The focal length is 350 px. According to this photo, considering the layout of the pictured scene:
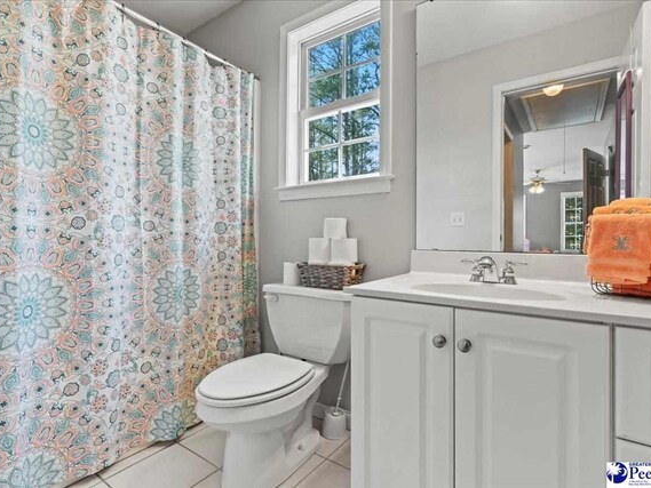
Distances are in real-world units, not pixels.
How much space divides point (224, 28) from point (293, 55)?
0.65 meters

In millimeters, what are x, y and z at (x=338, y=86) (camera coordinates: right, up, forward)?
(70, 911, 2034)

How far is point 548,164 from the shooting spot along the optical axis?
1.39 m

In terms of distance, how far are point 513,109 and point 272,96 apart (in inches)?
51.2

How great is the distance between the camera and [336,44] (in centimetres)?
204

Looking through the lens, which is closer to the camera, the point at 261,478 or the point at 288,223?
the point at 261,478

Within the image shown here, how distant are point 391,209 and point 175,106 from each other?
1147mm

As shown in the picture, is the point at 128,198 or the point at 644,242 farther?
the point at 128,198

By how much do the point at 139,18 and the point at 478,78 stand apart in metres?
1.51

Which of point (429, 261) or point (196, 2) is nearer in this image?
point (429, 261)

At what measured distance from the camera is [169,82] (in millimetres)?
1661

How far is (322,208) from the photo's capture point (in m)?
1.89

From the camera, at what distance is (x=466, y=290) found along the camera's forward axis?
1.29m

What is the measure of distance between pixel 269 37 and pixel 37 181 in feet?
4.93

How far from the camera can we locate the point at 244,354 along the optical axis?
2039mm

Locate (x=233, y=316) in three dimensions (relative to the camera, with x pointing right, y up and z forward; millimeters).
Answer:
(-514, -403, 1956)

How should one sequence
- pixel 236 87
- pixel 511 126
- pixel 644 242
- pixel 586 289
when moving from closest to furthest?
pixel 644 242
pixel 586 289
pixel 511 126
pixel 236 87

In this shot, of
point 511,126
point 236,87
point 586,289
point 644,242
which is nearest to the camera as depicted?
point 644,242

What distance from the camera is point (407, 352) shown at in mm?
1044

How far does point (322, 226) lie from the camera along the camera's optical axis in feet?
6.22

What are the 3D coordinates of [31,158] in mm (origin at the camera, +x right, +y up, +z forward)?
(-1063, 310, 1245)

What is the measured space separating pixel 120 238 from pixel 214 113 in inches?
32.5

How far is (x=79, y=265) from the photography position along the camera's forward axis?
53.6 inches
